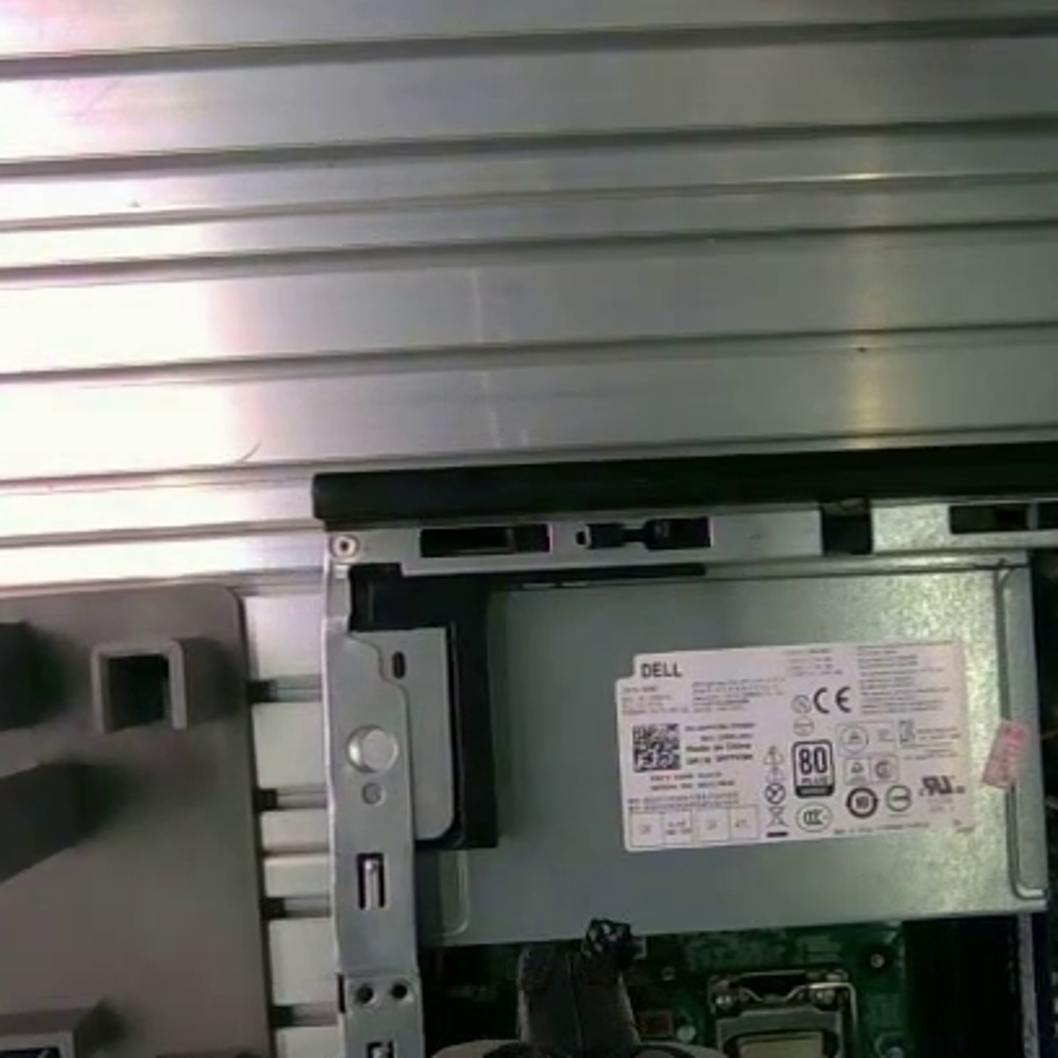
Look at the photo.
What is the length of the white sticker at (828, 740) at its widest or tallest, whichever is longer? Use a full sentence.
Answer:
From one end to the other, the white sticker at (828, 740) is roughly 0.076 metres.
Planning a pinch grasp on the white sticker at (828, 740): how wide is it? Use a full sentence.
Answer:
The real-world width of the white sticker at (828, 740) is close to 0.042 metres.
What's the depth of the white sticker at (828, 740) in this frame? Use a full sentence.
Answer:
Looking through the camera, the white sticker at (828, 740) is about 0.223 metres away.
